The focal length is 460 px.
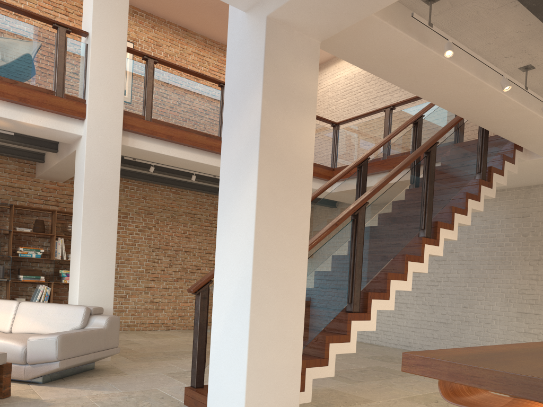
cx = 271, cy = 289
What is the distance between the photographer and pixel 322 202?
5011 mm

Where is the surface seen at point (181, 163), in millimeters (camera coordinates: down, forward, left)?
(-1906, 6981, 1357)

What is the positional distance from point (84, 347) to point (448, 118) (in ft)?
18.2

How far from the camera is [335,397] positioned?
475cm

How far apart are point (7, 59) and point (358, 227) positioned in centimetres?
450

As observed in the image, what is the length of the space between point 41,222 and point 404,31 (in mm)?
6831

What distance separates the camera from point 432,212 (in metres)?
4.68

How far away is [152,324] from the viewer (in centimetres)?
958

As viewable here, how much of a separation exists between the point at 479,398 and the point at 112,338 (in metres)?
4.25

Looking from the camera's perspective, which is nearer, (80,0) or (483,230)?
(483,230)

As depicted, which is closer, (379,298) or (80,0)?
(379,298)

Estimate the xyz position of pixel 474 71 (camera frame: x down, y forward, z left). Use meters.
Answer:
(-1.72, 3.65, -1.60)

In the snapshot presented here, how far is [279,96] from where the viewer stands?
2.86 m

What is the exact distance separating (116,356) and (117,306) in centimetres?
296

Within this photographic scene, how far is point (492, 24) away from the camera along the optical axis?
10.6ft

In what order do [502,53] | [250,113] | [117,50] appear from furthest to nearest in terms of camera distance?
[117,50], [502,53], [250,113]

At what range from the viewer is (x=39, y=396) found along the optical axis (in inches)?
165

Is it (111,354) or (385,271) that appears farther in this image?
(111,354)

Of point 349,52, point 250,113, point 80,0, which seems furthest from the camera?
point 80,0

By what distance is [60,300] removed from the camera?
8478 mm

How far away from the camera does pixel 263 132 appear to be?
9.19 feet

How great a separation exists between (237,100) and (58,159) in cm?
490

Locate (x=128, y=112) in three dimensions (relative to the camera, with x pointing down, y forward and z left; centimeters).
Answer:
(-235, 611, 190)
